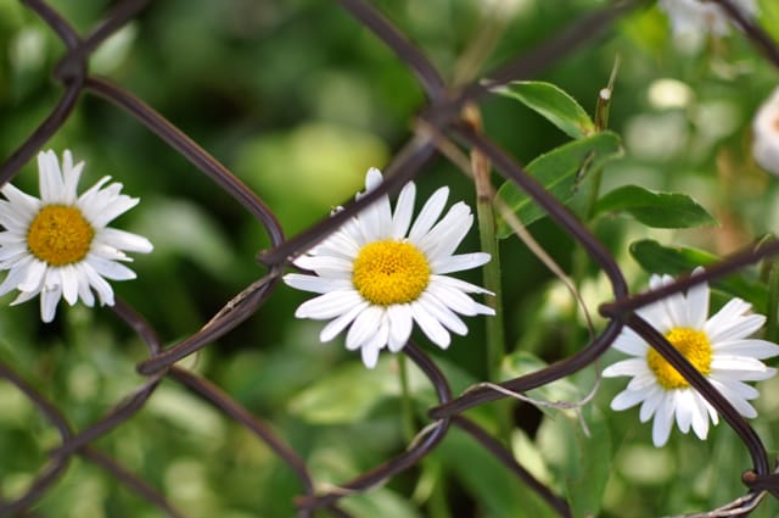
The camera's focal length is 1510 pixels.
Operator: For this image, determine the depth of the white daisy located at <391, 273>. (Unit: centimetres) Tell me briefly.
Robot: The depth of the white daisy located at <391, 273> is 32.4 centimetres.
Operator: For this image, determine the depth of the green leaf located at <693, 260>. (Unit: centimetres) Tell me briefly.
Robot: The depth of the green leaf located at <693, 260> is 34.5 centimetres.
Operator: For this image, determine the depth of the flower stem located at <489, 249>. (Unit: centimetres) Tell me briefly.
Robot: The depth of the flower stem located at <489, 249> is 32.4 centimetres.
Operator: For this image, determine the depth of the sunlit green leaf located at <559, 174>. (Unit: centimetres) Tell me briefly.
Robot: The depth of the sunlit green leaf located at <559, 174> is 32.6 centimetres.
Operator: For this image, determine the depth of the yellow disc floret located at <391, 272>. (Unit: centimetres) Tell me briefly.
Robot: The depth of the yellow disc floret located at <391, 272> is 32.4 centimetres.
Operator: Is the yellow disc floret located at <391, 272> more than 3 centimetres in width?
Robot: No
